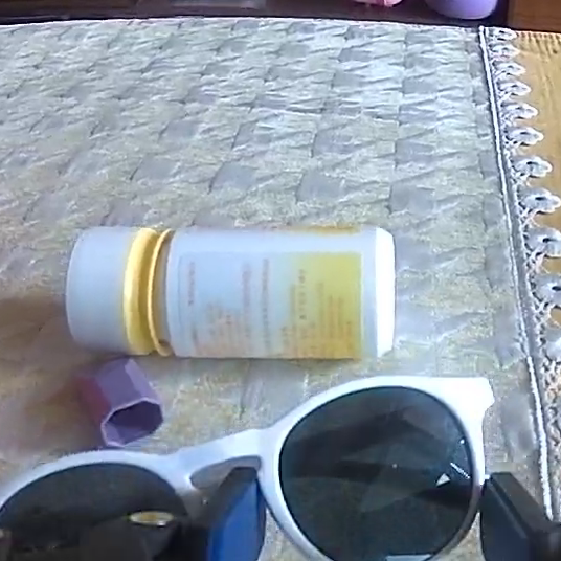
Give your best guess for how wide the bottle located at 180,293 is. Report lengths in inches. Digits only.

1.7

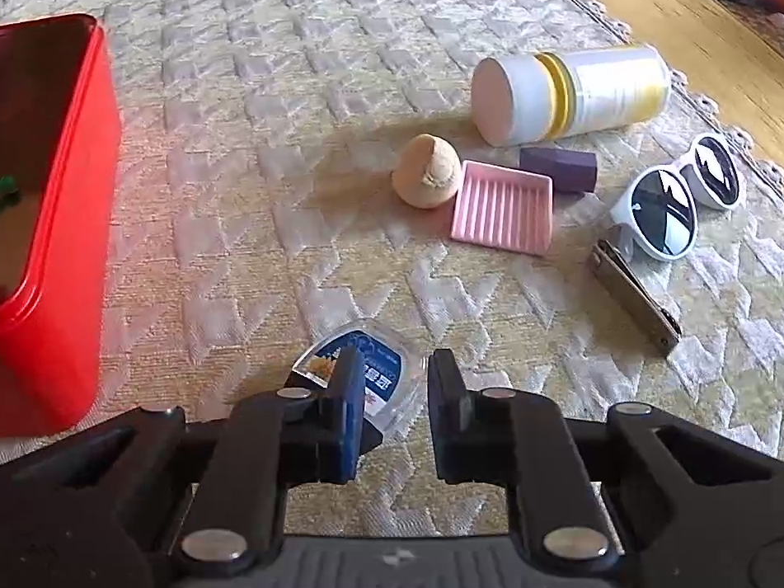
Give your best guess for how wide the pink ridged dish is. Report lengths in inches. Digits only.

1.7

